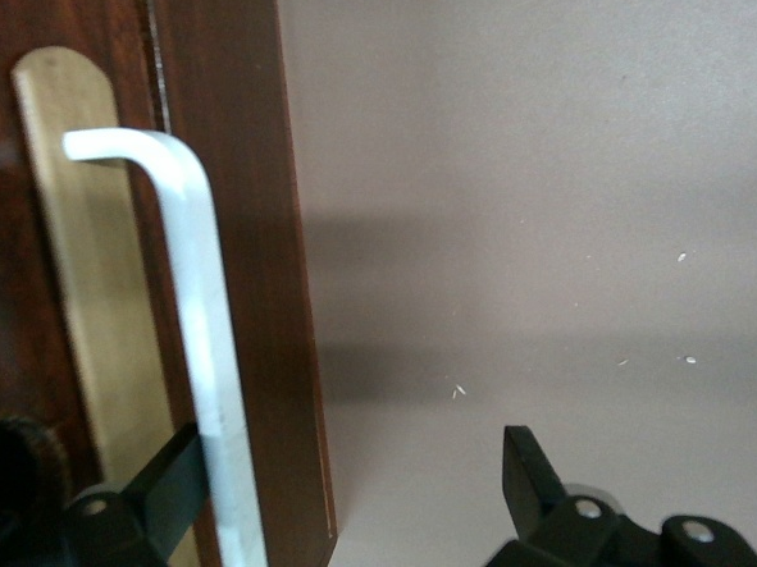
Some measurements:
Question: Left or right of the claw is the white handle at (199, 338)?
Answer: left

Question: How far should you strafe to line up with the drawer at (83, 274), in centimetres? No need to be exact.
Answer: left 7

